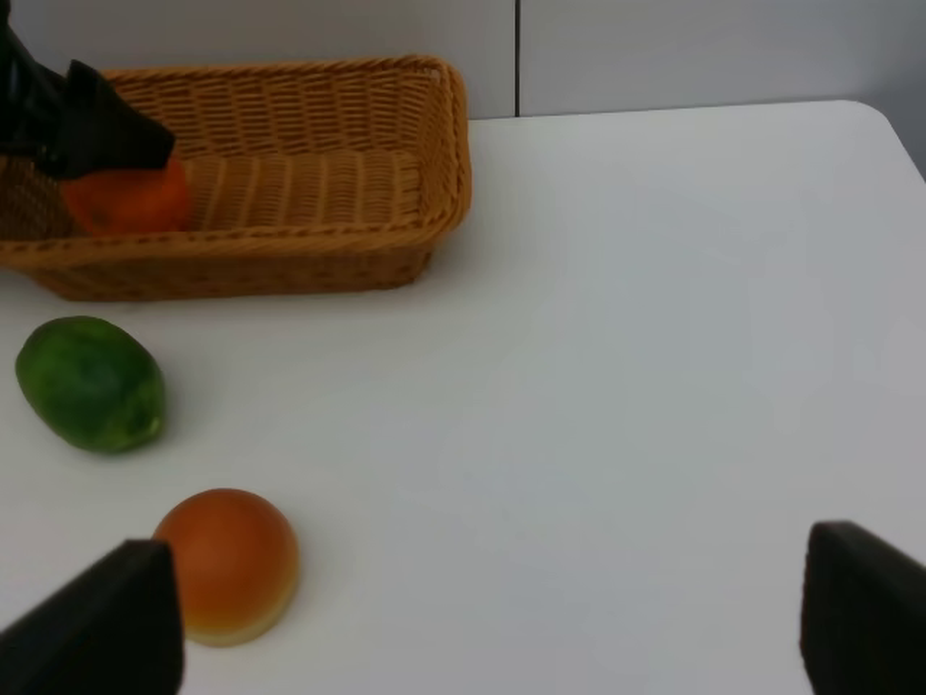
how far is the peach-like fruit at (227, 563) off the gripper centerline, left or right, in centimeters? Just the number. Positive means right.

-9.7

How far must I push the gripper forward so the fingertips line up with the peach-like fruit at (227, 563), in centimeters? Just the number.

21.4

